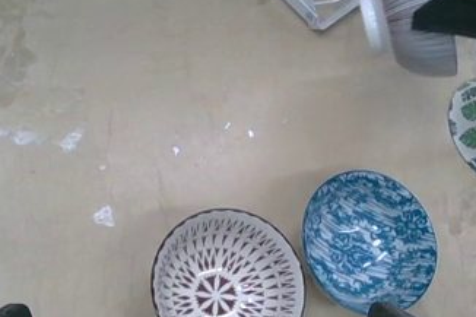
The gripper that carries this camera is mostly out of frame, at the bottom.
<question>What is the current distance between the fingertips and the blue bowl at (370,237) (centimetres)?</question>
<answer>Around 37.5 centimetres to the blue bowl at (370,237).</answer>
